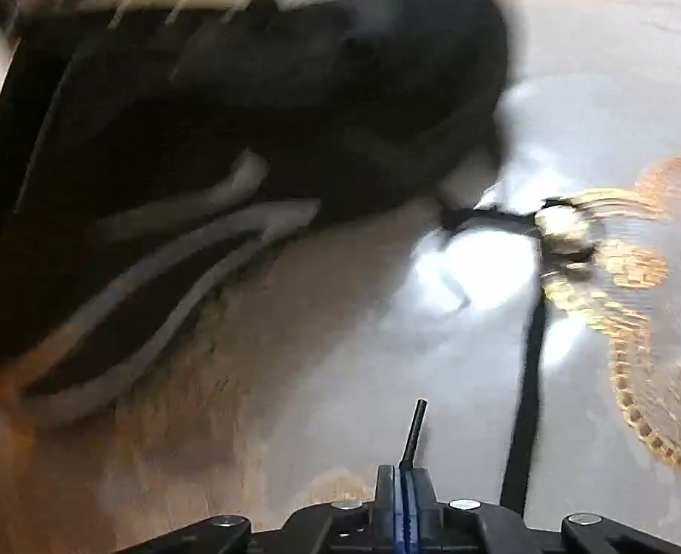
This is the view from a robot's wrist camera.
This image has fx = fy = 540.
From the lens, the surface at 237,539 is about 0.080 metres away.
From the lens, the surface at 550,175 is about 0.244 metres away.
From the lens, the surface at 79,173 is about 0.167 metres away.
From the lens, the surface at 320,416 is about 0.200 metres away.
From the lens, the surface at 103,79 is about 0.161 metres away.
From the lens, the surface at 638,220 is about 0.219 metres away.
